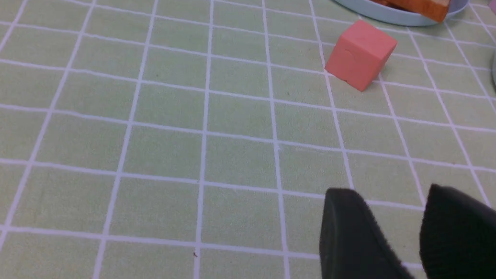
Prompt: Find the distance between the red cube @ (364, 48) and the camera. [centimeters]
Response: 31.1

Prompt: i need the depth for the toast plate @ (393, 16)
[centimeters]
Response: 39.6

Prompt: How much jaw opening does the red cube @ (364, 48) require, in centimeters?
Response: 3.7

